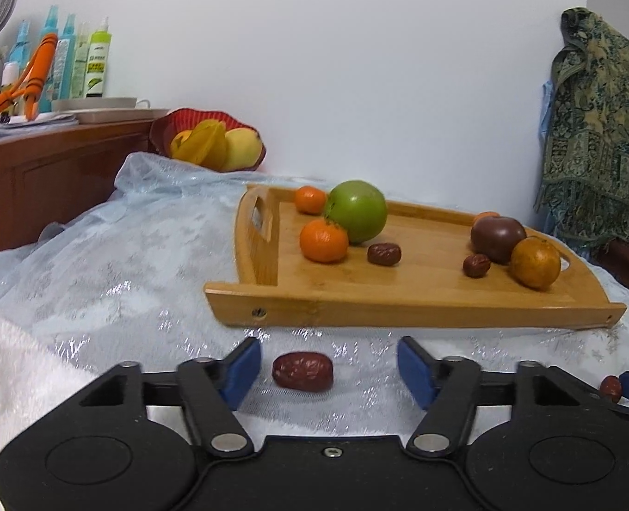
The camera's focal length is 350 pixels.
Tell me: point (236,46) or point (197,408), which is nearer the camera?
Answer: Point (197,408).
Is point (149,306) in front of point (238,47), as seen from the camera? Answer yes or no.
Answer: Yes.
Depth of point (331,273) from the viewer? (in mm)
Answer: 269 mm.
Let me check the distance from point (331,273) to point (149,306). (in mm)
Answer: 138 mm.
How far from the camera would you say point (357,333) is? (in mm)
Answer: 209 mm.
